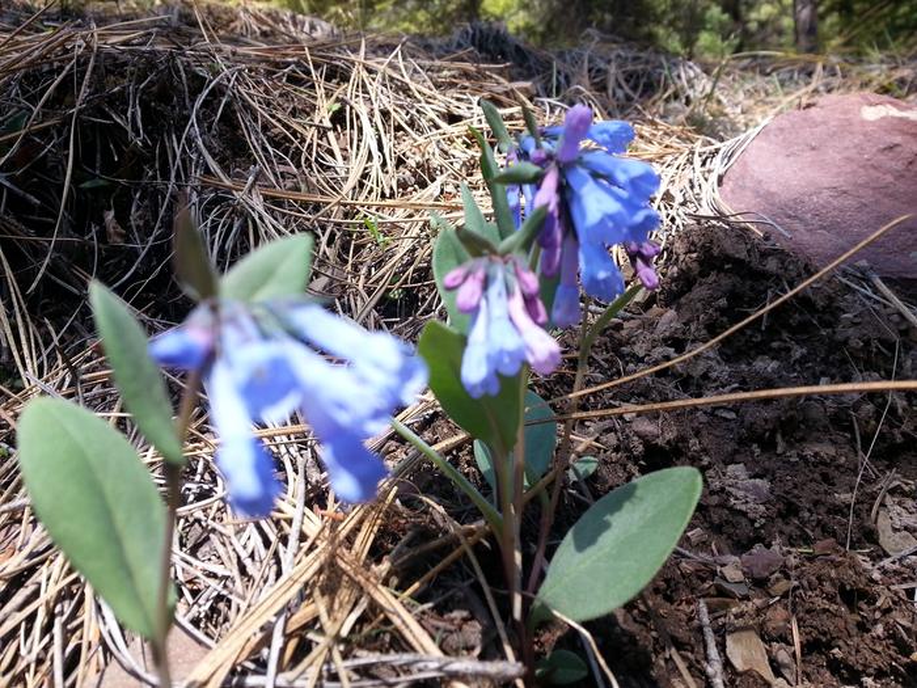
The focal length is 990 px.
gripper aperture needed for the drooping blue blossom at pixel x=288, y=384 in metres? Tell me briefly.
About 0.034 m across.
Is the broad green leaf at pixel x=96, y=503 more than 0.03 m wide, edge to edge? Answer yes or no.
No.
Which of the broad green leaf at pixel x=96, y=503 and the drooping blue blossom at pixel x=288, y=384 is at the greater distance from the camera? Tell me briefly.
The broad green leaf, it's more distant.
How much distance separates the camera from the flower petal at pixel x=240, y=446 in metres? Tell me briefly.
About 0.131 m.
